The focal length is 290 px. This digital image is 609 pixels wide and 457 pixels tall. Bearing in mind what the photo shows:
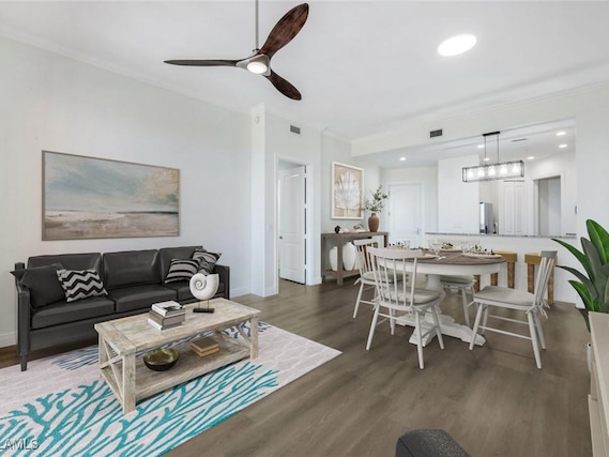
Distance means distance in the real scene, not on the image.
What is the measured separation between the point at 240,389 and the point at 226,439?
47cm

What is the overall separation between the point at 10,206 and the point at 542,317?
19.8ft

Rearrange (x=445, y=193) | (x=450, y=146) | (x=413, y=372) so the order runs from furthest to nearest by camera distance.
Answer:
(x=445, y=193) > (x=450, y=146) > (x=413, y=372)

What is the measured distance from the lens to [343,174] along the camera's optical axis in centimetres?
632

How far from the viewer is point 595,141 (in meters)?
3.62

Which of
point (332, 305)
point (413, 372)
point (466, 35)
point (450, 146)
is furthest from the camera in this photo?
point (450, 146)

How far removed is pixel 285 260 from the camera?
606cm

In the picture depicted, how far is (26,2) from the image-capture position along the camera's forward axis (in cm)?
247

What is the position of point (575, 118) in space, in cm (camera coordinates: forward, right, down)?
(381, 358, -146)

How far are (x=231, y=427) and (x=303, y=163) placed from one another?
4.37 m

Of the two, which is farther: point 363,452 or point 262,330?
point 262,330

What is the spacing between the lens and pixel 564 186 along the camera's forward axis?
6534 millimetres

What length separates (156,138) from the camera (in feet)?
12.6

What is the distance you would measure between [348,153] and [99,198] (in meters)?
4.76

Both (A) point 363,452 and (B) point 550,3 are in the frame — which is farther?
(B) point 550,3

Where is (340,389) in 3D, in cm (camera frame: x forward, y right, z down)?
(211, 27, 117)

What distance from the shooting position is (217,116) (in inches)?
175

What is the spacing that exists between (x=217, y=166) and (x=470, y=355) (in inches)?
157

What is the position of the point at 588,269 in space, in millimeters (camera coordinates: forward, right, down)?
(2337, 2301, 330)

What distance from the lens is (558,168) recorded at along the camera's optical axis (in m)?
6.60

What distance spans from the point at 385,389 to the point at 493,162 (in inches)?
249

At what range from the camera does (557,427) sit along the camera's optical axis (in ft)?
5.59

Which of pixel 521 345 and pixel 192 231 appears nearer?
pixel 521 345
